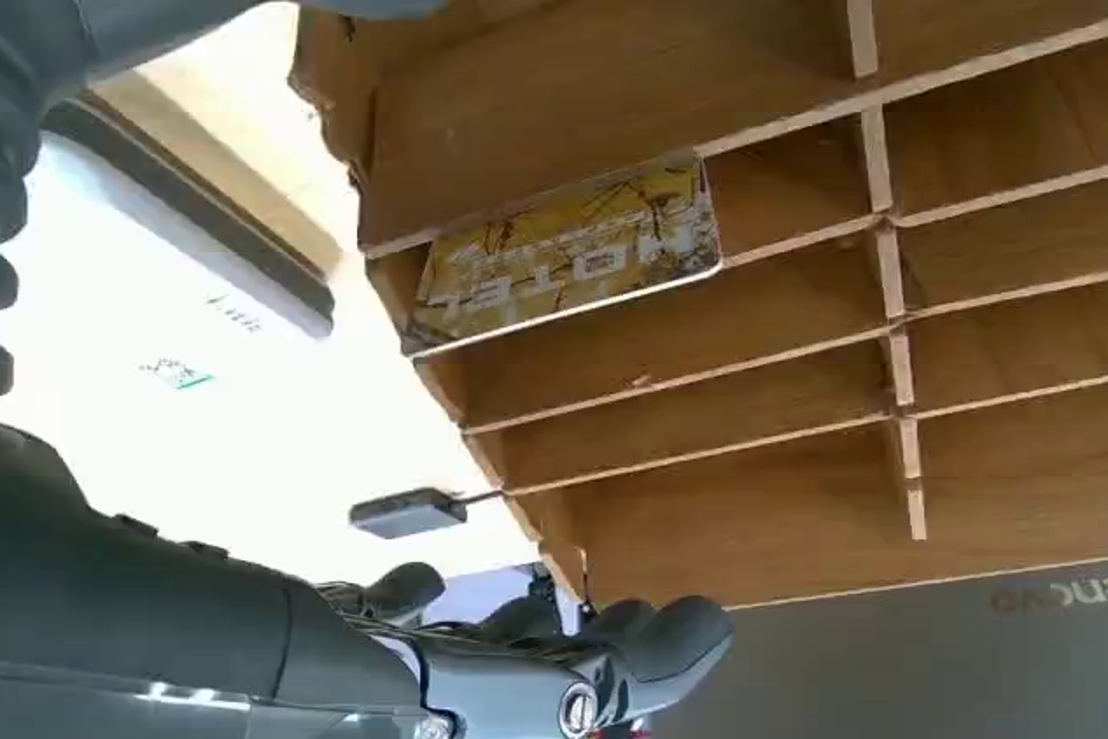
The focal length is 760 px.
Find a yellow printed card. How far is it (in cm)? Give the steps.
Location: (564, 254)
Edge pixels: (418, 290), (713, 207)
Size in pixels = √((713 - 418)² + (290 - 207)²) = 306 px
Physical size ≈ 5.4 cm
Distance from the camera = focal length · physical size / size in pixels = 760 · 5.4 / 306 = 13.4 cm
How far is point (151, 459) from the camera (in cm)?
43.4
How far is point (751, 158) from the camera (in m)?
0.159
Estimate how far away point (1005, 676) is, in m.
0.295
